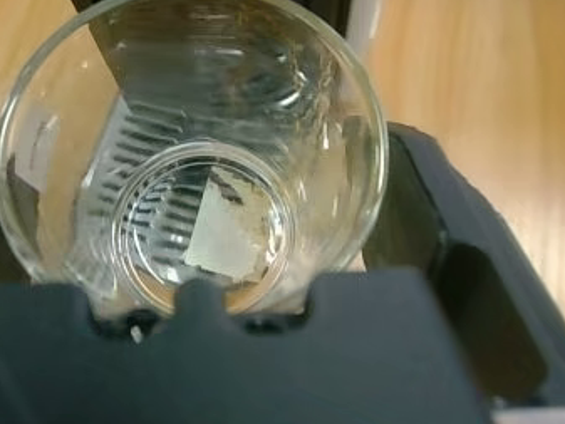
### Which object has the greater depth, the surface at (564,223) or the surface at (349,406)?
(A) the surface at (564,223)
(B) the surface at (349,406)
A

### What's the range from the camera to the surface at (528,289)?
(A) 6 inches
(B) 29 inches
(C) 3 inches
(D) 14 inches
C

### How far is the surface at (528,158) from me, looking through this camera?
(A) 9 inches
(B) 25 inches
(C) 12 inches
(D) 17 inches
A

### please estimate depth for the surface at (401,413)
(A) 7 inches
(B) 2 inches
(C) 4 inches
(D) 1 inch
B

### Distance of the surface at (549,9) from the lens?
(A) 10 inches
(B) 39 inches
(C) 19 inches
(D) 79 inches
A

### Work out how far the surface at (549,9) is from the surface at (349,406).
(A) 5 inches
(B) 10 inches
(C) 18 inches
B

